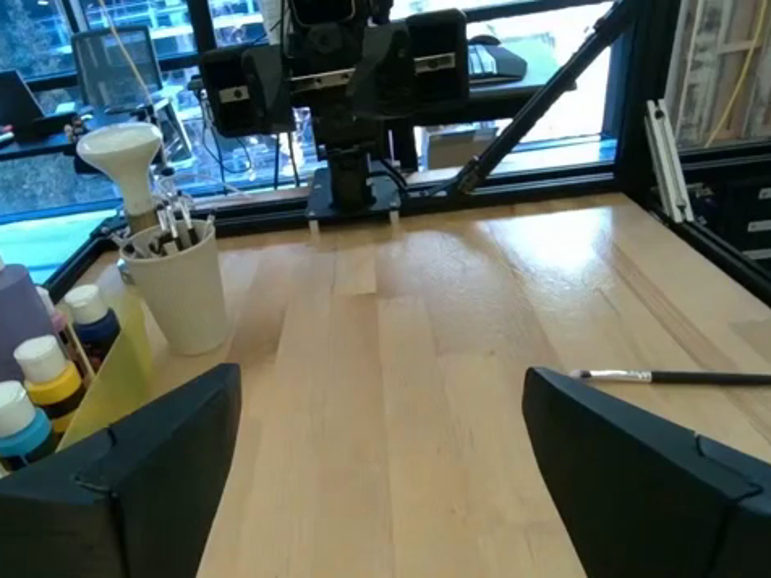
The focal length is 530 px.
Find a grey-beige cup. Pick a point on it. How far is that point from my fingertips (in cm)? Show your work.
Where the fingertips would meet: at (380, 388), depth ≈ 11.0 cm
Grey-beige cup: at (177, 280), depth ≈ 44.3 cm
Ahead = object depth - fingertip depth = 44.3 - 11.0 = 33.3 cm
Right of the fingertips ≈ -14.1 cm
Down from the fingertips ≈ -3.2 cm
Total distance = √(ahead² + right² + down²) = √(33.3² + (-14.1)² + (-3.2)²) = 36.3 cm
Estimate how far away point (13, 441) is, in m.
0.307
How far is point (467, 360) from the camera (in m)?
0.433
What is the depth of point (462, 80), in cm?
35.8
